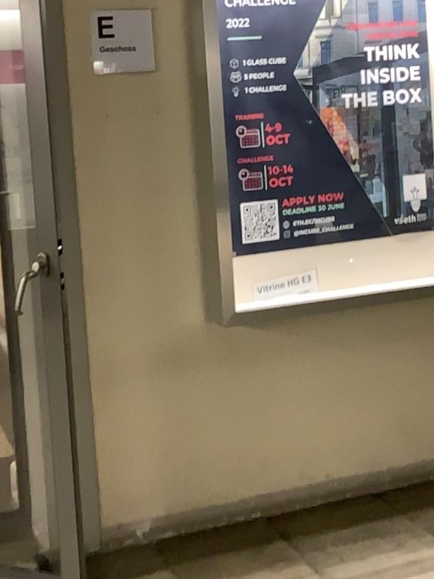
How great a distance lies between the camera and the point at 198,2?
3.42 meters

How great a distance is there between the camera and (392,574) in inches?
131

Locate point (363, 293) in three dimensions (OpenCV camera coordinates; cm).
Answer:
(53, 1, 378)

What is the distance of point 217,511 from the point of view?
376cm

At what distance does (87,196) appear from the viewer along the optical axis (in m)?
3.42

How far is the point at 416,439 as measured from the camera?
4.03m

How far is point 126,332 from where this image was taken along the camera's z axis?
3554 millimetres

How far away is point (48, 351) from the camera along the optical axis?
303cm

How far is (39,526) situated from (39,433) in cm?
43

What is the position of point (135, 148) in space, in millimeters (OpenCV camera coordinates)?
(-274, -476, 3468)

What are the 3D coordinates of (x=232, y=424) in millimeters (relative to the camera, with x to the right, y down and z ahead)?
(57, 475, 3746)

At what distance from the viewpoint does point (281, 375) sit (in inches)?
149

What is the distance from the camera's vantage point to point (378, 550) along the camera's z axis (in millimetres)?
3508
